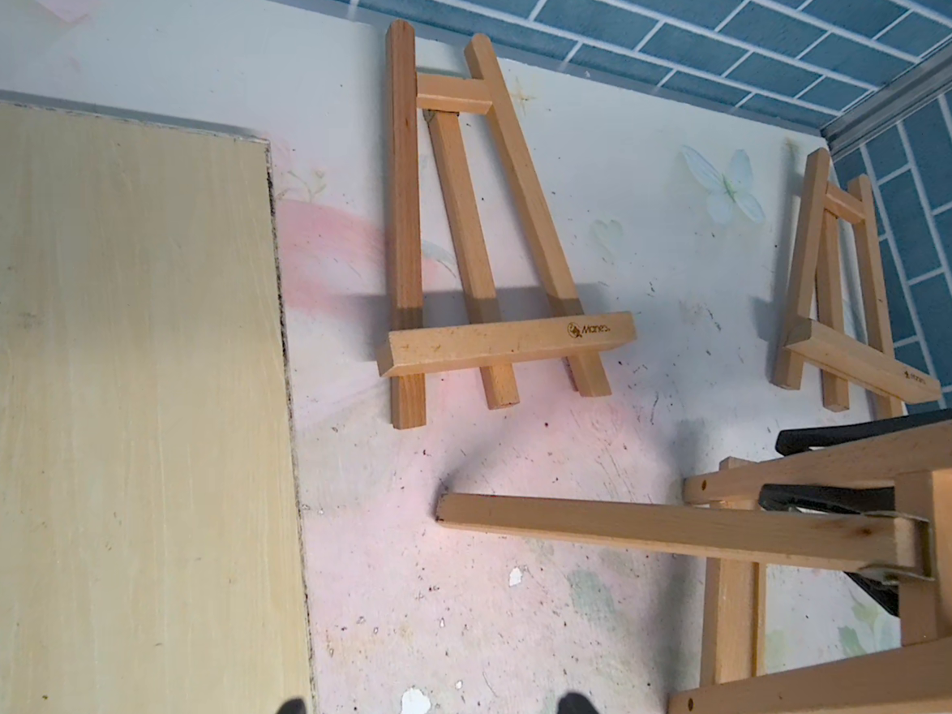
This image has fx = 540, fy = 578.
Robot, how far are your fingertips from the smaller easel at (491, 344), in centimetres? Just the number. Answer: 26.8
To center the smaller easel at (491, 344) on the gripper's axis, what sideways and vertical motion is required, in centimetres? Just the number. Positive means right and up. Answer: (3.7, -4.3)
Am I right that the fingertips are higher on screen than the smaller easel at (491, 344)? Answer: no
